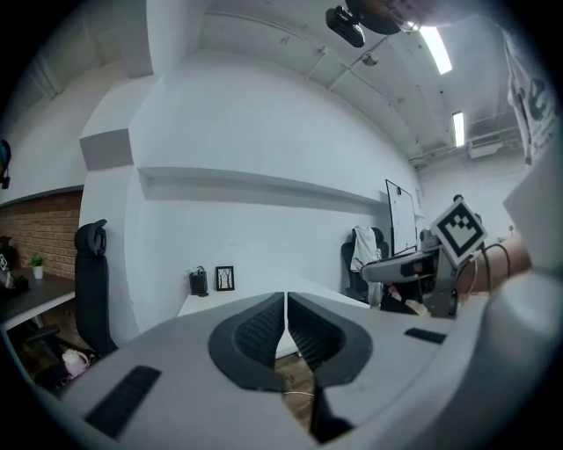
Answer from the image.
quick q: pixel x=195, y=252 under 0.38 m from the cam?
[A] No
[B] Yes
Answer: [A] No
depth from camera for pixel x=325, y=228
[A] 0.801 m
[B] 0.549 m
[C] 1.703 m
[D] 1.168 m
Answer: [D] 1.168 m
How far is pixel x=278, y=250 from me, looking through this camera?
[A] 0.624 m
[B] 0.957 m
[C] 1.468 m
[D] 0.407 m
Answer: [B] 0.957 m
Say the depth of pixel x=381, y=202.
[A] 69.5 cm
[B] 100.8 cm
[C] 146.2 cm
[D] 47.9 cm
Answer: [C] 146.2 cm
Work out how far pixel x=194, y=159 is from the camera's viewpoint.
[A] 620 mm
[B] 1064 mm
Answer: [A] 620 mm
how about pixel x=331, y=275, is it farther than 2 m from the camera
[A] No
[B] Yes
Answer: [A] No
